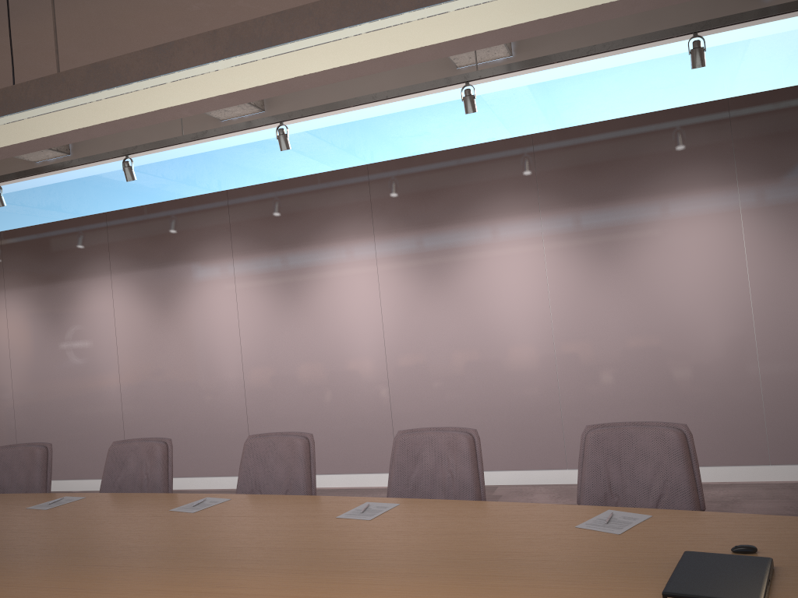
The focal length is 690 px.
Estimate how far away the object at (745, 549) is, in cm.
200.2
